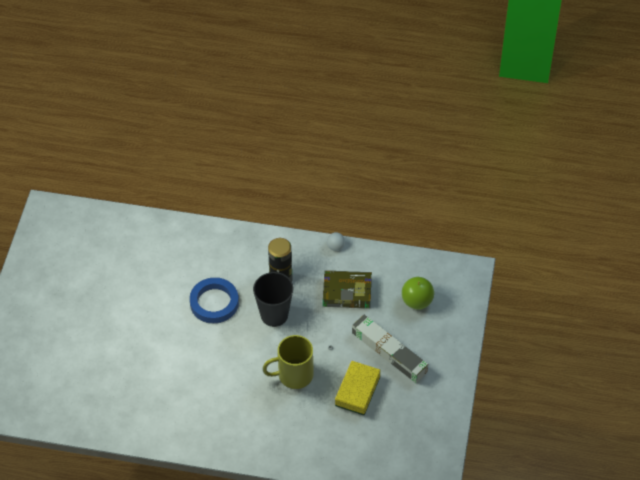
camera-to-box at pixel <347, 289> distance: 3.8m
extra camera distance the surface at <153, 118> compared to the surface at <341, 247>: 1.2m
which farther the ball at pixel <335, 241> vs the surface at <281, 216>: the surface at <281, 216>
